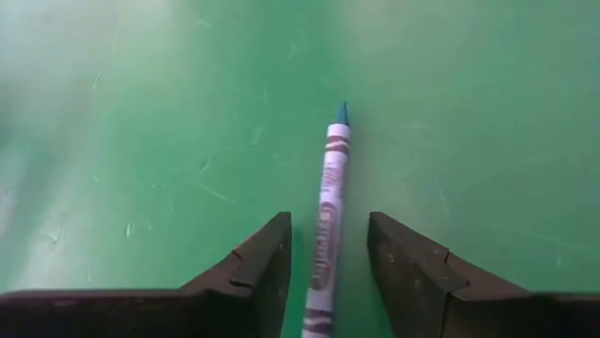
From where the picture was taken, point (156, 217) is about 115 mm away.
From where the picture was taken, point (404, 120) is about 114 mm away.
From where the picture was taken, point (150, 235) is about 112 mm away.
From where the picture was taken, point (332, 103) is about 121 mm away.
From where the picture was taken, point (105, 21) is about 159 mm away.
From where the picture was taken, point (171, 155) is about 124 mm away.
